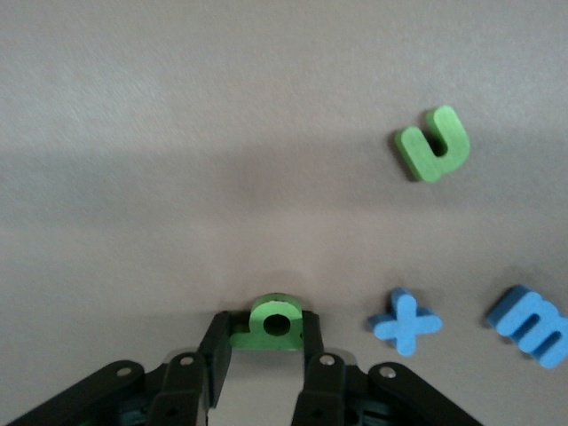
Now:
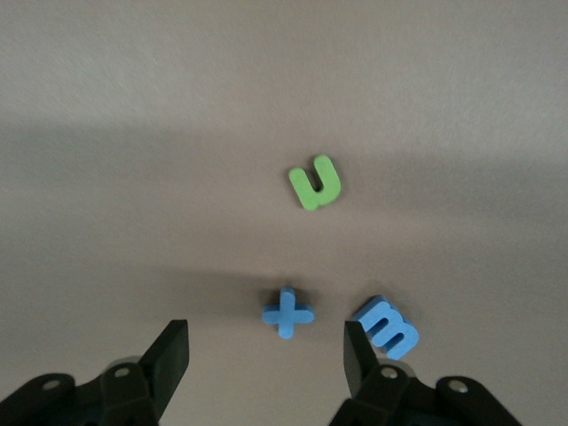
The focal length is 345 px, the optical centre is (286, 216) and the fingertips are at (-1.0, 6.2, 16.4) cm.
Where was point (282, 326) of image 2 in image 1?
[401, 340]
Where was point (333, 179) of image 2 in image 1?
[459, 137]
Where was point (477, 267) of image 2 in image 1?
out of view
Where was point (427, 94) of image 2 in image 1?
out of view
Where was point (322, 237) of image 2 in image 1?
[443, 217]
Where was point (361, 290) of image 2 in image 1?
[495, 281]
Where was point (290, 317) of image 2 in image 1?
[411, 327]
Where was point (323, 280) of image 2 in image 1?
[445, 273]
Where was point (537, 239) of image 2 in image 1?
out of view
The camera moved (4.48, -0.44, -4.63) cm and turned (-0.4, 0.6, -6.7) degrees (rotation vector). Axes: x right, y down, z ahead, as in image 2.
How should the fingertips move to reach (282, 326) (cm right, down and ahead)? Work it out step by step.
In image 1: (401, 340)
Lens distortion: small
Corrected for the turn = (401, 340) rotated by (0.4, -0.6, 6.7) degrees = (382, 349)
Shift in x = 382 - 282 = 100 px
Pixels from centre = 382 - 286 = 96 px
Depth = (focal length * move right - pixels from centre * move ahead) / shift = (345 * 4.48 - 96 * (-4.63)) / 100 = (1545.6 - (-444.48)) / 100 = 1990.08 / 100 = 19.9 cm
Right of the camera = (x - centre x) * depth / focal length = (282 - 286) * 19.9 / 345 = -0.2 cm
Down from the camera = (y - centre y) * depth / focal length = (326 - 216) * 19.9 / 345 = 6.3 cm
From the fingertips = (right, down, depth) - fingertips = (-0.2, 6.3, 19.9) - (-1.0, 6.2, 16.4) = (0.8, 0.1, 3.5) cm
Is that point where the fingertips would close? no
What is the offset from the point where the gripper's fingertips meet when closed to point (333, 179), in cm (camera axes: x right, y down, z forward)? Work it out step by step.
In image 1: (459, 137)
Lens distortion: small
Corrected for the turn = (459, 137) rotated by (0.4, -0.6, 6.7) degrees = (463, 155)
Shift in x = 463 - 333 = 130 px
Pixels from centre = 463 - 286 = 177 px
Depth = (focal length * move right - pixels from centre * move ahead) / shift = (345 * 4.48 - 177 * (-4.63)) / 130 = (1545.6 - (-819.51)) / 130 = 2365.11 / 130 = 18.2 cm
Right of the camera = (x - centre x) * depth / focal length = (333 - 286) * 18.2 / 345 = 2.5 cm
Down from the camera = (y - centre y) * depth / focal length = (179 - 216) * 18.2 / 345 = -2.0 cm
From the fingertips = (right, down, depth) - fingertips = (2.5, -2.0, 18.2) - (-1.0, 6.2, 16.4) = (3.5, -8.2, 1.8) cm
Is that point where the fingertips would close? no
